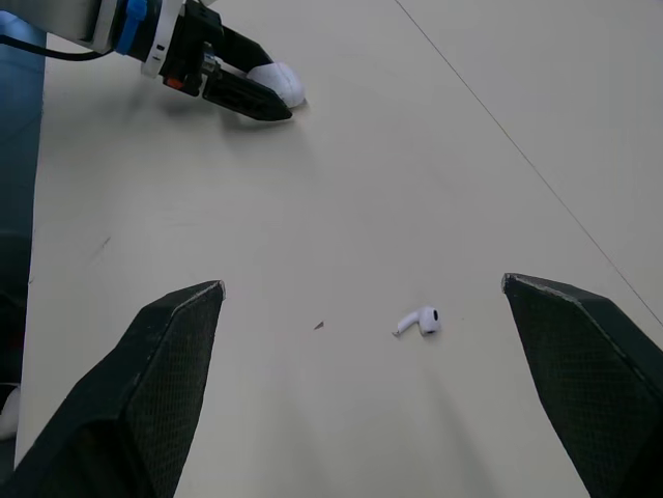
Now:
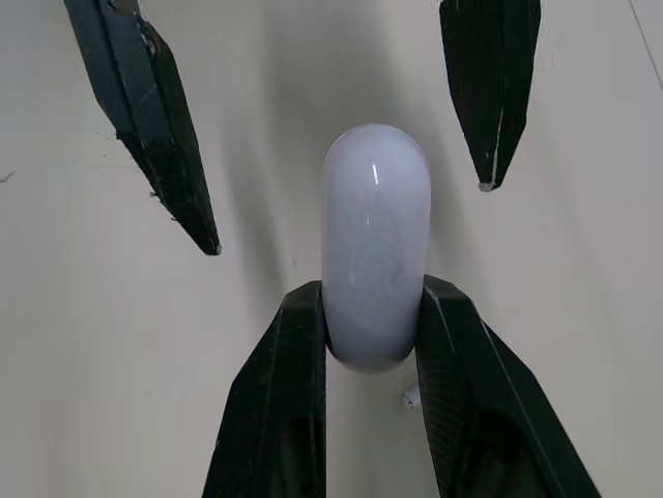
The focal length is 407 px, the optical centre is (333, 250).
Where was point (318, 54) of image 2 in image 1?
[292, 138]
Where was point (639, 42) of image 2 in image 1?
[496, 104]
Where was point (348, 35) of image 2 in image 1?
[309, 126]
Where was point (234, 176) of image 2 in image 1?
[251, 212]
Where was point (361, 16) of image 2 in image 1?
[315, 114]
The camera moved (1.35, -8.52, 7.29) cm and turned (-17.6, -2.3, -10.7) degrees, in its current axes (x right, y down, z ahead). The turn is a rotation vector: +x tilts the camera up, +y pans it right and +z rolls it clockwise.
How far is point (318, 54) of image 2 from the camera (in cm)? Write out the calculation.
Same point in image 1: (292, 138)
Lens distortion: small
Corrected for the turn = (292, 138) rotated by (17.6, 2.3, 10.7) degrees = (341, -18)
Parallax in y = -18 - 54 = -72 px
Pixels from centre = -18 - 250 = -268 px
Depth = (focal length * move down - pixels from centre * move ahead) / parallax = (407 * (-8.52) - (-268) * 7.29) / (-72) = (-3467.64 - (-1953.72)) / (-72) = -1513.92 / (-72) = 21.0 cm
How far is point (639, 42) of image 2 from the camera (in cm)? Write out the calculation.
Same point in image 1: (496, 104)
Lens distortion: small
Corrected for the turn = (496, 104) rotated by (17.6, 2.3, 10.7) degrees = (587, -20)
Parallax in y = -20 - 42 = -62 px
Pixels from centre = -20 - 250 = -270 px
Depth = (focal length * move down - pixels from centre * move ahead) / parallax = (407 * (-8.52) - (-270) * 7.29) / (-62) = (-3467.64 - (-1968.3)) / (-62) = -1499.34 / (-62) = 24.2 cm
